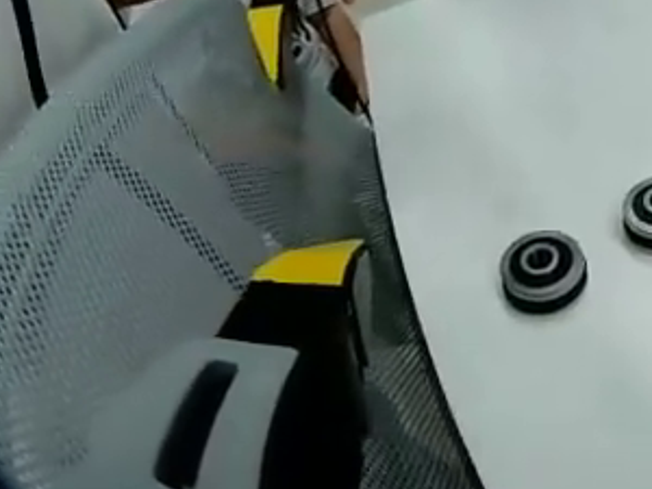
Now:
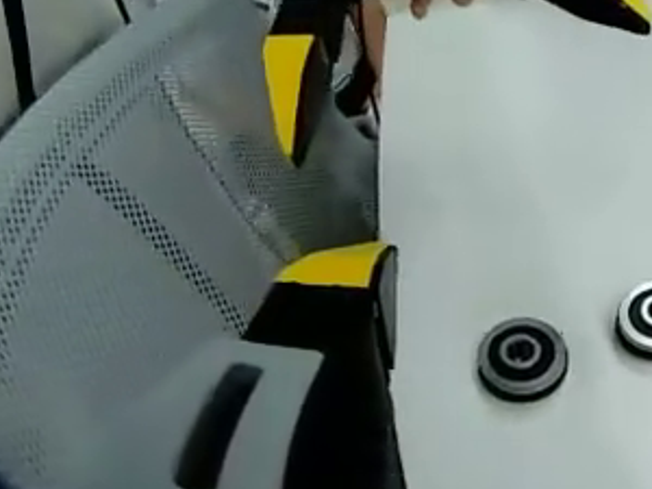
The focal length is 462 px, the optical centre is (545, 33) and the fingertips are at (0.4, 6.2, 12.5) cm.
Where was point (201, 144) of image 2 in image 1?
[206, 130]
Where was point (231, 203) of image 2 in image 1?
[238, 181]
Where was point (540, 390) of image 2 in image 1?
[561, 294]
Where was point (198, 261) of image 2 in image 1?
[210, 240]
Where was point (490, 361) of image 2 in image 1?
[512, 273]
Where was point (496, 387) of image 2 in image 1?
[520, 299]
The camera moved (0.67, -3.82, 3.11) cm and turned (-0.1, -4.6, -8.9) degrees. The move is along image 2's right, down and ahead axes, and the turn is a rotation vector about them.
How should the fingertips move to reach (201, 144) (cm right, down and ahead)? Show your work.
Match in image 1: (206, 130)
Lens distortion: too large to triangulate
Estimated depth ~ 19.9 cm
Right of the camera ~ -19.2 cm
Down from the camera ~ 6.2 cm
Offset = (right, down, depth) - fingertips = (-19.2, 6.2, 19.9) - (0.4, 6.2, 12.5) = (-19.6, 0.0, 7.4) cm
Between the fingers? no
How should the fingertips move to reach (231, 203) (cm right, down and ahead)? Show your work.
Match in image 1: (238, 181)
Lens distortion: too large to triangulate
Estimated depth ~ 19.8 cm
Right of the camera ~ -17.2 cm
Down from the camera ~ 9.3 cm
Offset = (right, down, depth) - fingertips = (-17.2, 9.3, 19.8) - (0.4, 6.2, 12.5) = (-17.6, 3.1, 7.3) cm
Between the fingers? no
